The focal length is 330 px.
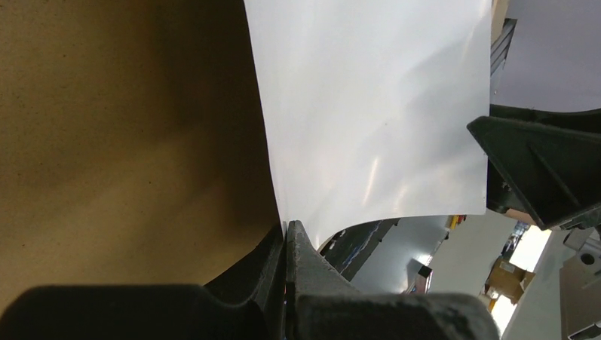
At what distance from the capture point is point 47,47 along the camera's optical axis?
0.364 feet

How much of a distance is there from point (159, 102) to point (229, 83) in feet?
0.127

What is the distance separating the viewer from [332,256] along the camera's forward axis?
1.231ft

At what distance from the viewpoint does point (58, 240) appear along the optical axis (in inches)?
5.47

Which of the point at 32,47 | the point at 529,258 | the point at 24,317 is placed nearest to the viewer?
the point at 24,317

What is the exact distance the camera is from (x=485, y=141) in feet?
0.698

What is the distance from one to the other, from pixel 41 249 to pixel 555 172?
27.6 centimetres

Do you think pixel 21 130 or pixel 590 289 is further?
pixel 590 289

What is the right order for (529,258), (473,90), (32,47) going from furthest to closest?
(529,258), (473,90), (32,47)

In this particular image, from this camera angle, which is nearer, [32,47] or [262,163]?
[32,47]

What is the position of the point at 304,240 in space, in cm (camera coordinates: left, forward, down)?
(-0.1, 11.3, 2.4)

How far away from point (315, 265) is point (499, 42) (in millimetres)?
627

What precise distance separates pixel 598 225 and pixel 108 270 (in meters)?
0.309

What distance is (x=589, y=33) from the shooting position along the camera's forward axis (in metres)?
0.509

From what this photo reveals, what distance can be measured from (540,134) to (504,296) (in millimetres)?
2811

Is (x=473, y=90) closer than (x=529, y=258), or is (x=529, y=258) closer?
(x=473, y=90)

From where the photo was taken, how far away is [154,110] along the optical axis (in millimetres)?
147

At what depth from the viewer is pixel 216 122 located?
0.575 feet

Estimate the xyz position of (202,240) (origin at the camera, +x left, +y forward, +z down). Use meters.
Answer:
(0.061, 0.204, 0.044)

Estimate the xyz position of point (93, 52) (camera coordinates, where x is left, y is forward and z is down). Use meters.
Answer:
(0.077, 0.121, -0.044)

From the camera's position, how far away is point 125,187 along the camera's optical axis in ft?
0.498

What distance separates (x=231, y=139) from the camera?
18.8cm

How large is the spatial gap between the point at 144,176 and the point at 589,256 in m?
0.945
